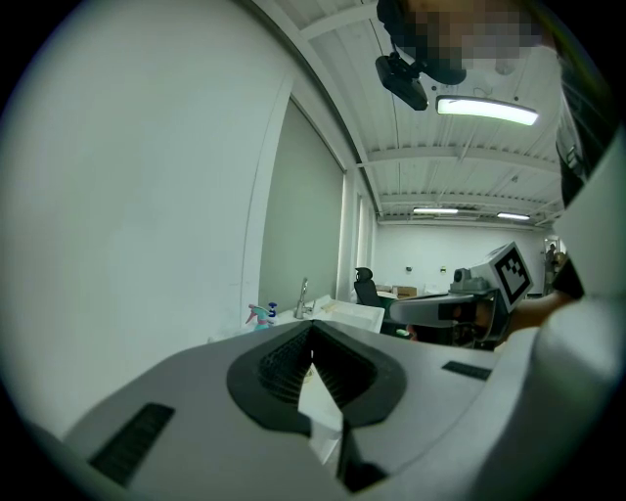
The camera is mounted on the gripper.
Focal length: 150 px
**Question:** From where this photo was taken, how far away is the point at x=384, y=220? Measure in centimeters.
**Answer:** 444

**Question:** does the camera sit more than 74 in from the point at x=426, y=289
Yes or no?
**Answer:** Yes

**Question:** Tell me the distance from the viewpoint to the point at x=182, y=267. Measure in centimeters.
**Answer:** 37

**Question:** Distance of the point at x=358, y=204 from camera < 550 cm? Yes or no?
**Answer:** Yes

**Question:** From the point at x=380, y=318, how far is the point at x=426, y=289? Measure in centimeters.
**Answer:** 444

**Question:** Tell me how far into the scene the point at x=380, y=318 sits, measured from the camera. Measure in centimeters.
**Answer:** 84

